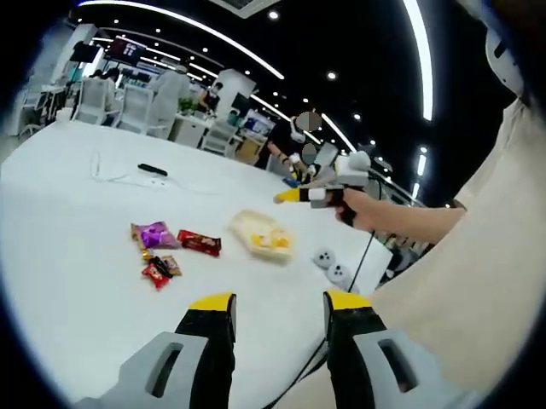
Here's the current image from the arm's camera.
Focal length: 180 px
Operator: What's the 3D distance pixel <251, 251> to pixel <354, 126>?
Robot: 5.5 m
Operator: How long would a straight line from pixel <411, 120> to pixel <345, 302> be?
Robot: 4.3 m
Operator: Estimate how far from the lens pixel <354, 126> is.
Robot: 4.7 m
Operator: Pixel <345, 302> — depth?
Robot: 0.1 m
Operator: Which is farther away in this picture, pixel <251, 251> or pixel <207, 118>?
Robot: Pixel <207, 118>
